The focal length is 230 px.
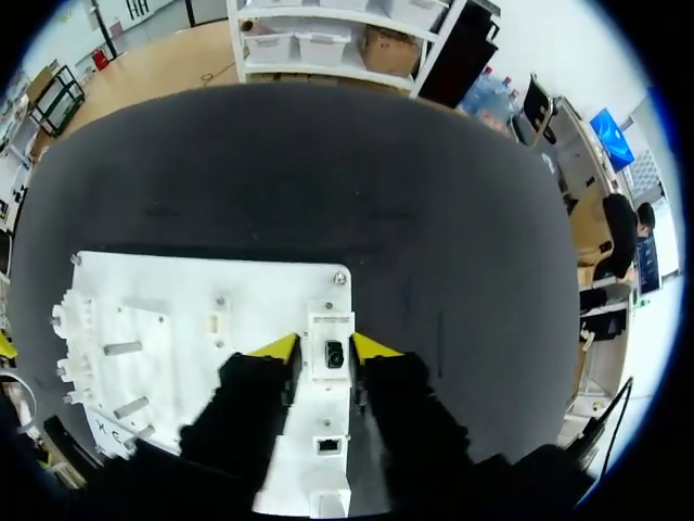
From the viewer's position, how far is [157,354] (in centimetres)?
12.6

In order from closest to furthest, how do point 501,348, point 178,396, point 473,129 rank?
1. point 178,396
2. point 501,348
3. point 473,129

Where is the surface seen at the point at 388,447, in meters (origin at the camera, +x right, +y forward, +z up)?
(0.014, 0.043, -0.051)

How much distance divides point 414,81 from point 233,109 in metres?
1.359

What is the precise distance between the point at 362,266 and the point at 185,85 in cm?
175.4

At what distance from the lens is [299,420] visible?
13.6 centimetres

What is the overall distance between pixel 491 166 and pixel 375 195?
0.187 m

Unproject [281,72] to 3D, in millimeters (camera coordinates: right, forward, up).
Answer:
(-309, 1009, 1066)

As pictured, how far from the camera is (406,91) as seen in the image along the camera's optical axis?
117.6 centimetres

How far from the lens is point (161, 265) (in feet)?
0.484

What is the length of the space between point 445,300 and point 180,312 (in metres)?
0.216

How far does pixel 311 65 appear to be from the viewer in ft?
3.218

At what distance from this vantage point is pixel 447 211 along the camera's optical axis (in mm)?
201

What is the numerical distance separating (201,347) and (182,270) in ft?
0.199

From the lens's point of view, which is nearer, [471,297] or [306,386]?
[306,386]

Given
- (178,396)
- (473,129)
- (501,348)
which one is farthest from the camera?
(473,129)

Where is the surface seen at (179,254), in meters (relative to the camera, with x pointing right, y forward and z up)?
(-0.125, 0.156, -0.001)

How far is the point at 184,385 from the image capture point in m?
0.128

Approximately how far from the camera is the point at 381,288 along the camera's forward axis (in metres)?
0.174

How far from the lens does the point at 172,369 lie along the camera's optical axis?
12.8 cm

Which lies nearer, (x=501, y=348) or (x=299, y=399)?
(x=299, y=399)

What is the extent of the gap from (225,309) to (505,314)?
0.262 m

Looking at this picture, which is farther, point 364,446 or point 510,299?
point 510,299
